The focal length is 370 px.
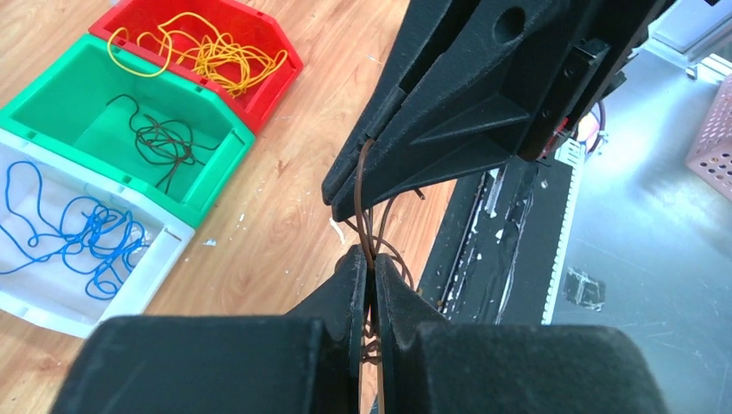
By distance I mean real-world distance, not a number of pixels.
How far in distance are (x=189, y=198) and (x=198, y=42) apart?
0.752 feet

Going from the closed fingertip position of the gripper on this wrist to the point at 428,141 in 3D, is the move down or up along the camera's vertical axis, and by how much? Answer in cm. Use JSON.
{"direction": "up", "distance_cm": 4.3}

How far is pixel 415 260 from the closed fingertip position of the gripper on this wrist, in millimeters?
296

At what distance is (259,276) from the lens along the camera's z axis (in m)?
0.394

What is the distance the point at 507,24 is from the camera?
0.103 meters

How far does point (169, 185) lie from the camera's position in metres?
0.402

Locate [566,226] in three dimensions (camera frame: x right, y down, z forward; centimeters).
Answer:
(26.0, 2.1, 49.7)

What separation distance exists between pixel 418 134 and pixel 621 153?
0.582 metres

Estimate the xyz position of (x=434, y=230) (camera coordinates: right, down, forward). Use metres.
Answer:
(0.076, 0.024, 0.458)

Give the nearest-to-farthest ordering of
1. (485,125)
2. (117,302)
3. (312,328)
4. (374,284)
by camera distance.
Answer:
(312,328) → (374,284) → (485,125) → (117,302)

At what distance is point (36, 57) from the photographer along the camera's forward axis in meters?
0.424

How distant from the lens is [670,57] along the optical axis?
676 mm

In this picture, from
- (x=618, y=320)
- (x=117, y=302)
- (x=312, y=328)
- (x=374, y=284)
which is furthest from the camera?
(x=618, y=320)

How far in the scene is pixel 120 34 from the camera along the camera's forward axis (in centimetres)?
37.8

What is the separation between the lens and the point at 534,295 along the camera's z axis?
1.479 ft

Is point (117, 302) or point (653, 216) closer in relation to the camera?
point (117, 302)

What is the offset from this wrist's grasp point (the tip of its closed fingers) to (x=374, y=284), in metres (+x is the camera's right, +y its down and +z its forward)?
(0.001, 0.003, -0.039)

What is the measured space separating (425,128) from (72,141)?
16.98 inches

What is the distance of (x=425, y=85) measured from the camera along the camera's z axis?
11.3 centimetres

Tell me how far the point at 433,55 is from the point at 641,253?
1.759 feet

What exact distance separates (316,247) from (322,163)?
106 millimetres

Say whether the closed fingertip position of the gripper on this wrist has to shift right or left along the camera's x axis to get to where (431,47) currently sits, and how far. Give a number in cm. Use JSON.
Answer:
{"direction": "right", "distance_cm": 1.9}

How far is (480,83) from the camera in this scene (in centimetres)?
12.5

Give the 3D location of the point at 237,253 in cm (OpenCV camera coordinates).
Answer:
(-14.4, 4.5, 39.8)

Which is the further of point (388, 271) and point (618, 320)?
point (618, 320)

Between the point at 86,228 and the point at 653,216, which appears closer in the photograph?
the point at 86,228

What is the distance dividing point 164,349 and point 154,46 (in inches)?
20.29
